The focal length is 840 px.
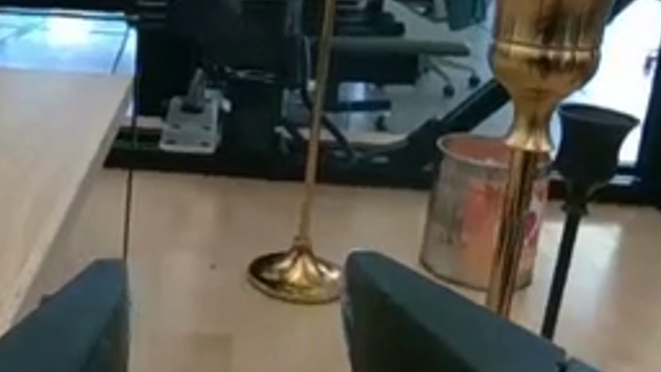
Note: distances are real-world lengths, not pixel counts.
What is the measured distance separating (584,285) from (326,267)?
179 mm

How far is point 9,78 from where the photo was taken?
42.2 centimetres

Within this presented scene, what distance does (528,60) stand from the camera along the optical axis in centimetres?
19.3

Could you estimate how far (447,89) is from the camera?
1158mm

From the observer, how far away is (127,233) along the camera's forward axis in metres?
0.610

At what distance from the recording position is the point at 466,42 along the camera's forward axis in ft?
3.811

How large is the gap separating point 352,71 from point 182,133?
410mm

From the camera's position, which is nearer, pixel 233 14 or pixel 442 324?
pixel 442 324

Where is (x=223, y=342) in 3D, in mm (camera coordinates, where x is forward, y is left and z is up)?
(487, 63, -90)

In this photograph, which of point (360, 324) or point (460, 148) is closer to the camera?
point (360, 324)

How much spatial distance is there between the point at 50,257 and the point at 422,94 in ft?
3.214

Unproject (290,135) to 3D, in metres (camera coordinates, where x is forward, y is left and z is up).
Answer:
(0.791, 0.040, 0.048)

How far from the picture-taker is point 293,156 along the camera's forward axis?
768 millimetres

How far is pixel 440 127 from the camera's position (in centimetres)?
79.7

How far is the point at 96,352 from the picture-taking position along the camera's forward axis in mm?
77

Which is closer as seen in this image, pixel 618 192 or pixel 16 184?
pixel 16 184

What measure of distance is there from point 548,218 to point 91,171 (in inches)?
20.12

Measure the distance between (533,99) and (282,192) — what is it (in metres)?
0.538

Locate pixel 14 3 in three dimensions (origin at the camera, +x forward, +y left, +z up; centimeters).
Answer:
(103.3, 41.3, 23.9)

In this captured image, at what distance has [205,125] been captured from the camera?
32.62 inches

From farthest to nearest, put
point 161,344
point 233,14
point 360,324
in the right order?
1. point 233,14
2. point 161,344
3. point 360,324

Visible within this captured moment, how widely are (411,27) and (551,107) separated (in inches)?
40.68

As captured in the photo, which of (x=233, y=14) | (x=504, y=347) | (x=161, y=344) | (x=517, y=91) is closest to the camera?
(x=504, y=347)
